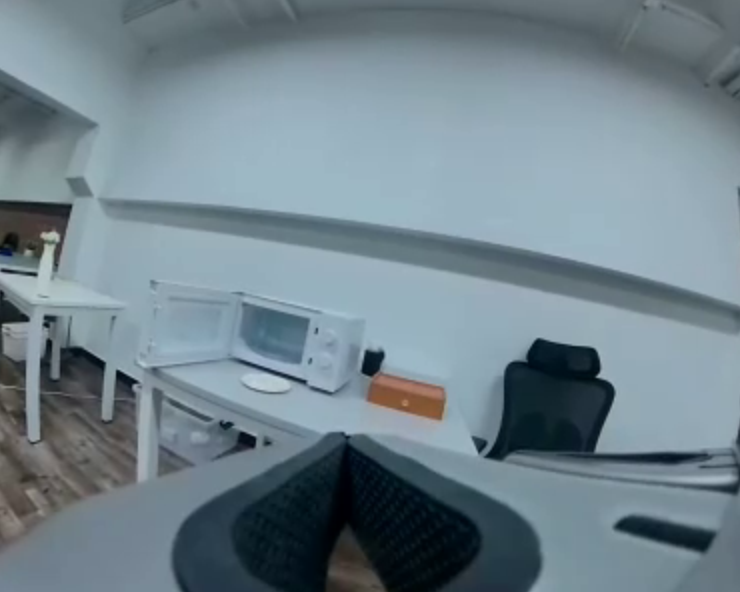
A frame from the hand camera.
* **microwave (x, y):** (283, 335)
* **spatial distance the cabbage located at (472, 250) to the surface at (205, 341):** not in view
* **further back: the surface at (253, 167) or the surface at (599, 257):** the surface at (253, 167)
